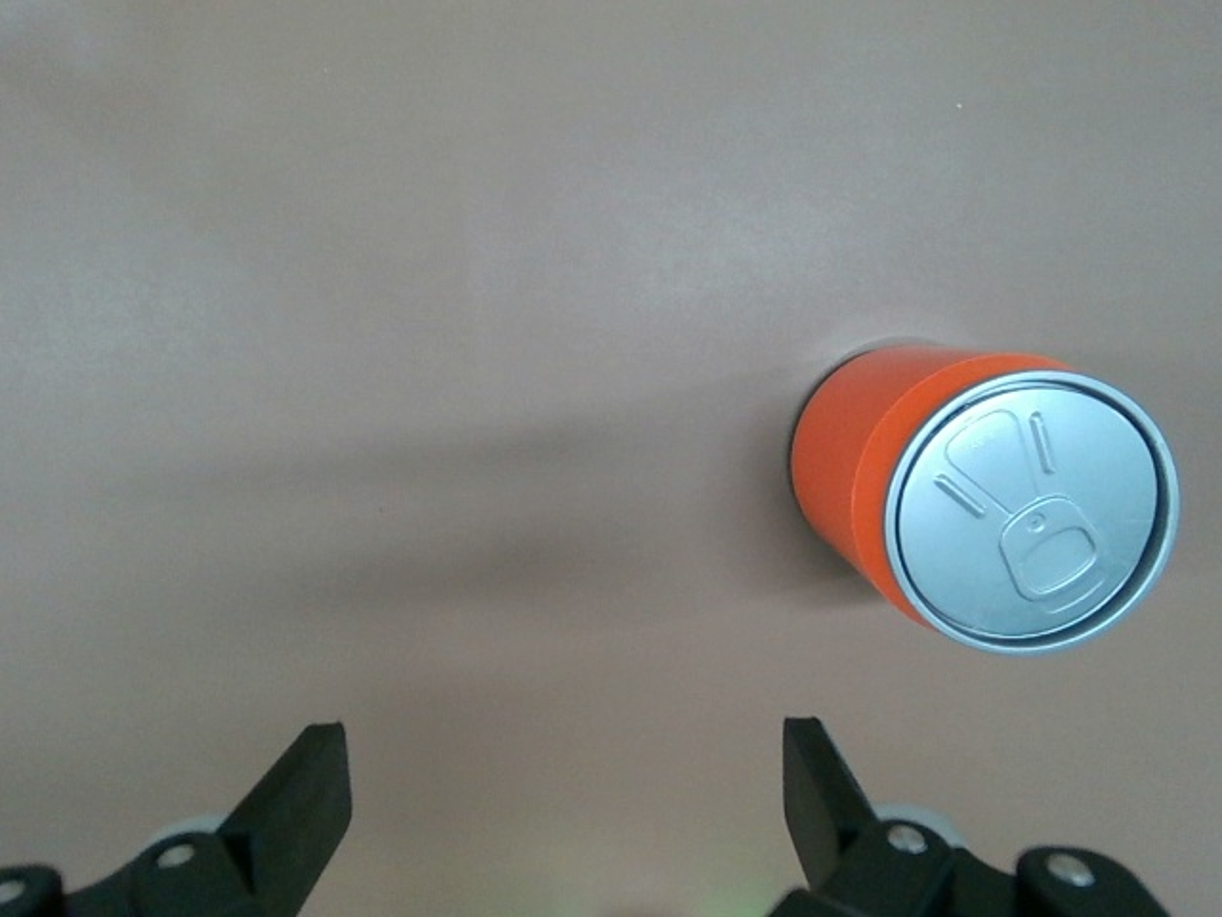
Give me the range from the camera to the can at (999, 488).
40.8 cm
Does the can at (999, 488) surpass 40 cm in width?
No
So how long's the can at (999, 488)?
25.1 cm
